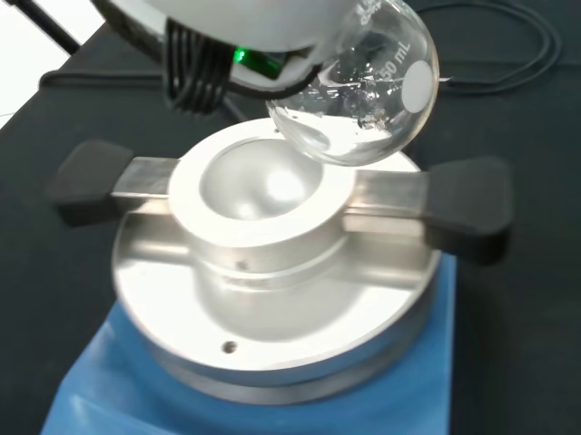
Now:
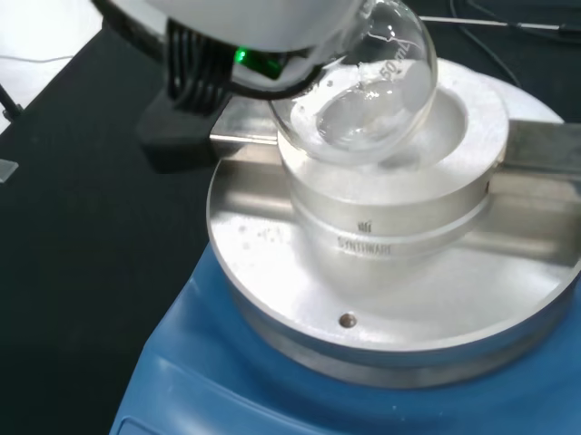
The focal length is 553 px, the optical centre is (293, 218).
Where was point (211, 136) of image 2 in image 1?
[112, 193]
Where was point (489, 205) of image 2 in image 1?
[349, 241]
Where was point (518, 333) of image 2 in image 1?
[374, 347]
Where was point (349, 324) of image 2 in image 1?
[230, 350]
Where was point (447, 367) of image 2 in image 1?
[318, 381]
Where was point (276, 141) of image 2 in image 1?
[168, 196]
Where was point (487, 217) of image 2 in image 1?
[349, 253]
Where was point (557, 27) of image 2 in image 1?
[448, 79]
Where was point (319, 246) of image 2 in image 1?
[210, 284]
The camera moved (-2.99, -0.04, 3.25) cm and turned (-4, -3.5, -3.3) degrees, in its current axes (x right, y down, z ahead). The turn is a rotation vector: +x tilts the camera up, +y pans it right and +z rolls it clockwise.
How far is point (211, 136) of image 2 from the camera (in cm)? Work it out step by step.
In image 1: (112, 193)
Lens distortion: small
Corrected for the turn = (112, 193) rotated by (4, 3.5, 3.3) degrees = (151, 146)
Disparity in x = 151 - 211 = -60 px
Pixels from centre = 151 - 293 = -142 px
Depth = (focal length · move right - pixels from centre · move ahead) / disparity = (553 · (-2.99) - (-142) · 3.25) / (-60) = (-1653.47 - (-461.5)) / (-60) = -1191.97 / (-60) = 19.9 cm
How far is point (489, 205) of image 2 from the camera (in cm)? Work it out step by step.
In image 1: (349, 241)
Lens distortion: small
Corrected for the turn = (349, 241) rotated by (4, 3.5, 3.3) degrees = (383, 207)
Disparity in x = 383 - 489 = -106 px
Pixels from centre = 383 - 293 = 90 px
Depth = (focal length · move right - pixels from centre · move ahead) / disparity = (553 · (-2.99) - 90 · 3.25) / (-106) = (-1653.47 - 292.5) / (-106) = -1945.97 / (-106) = 18.4 cm
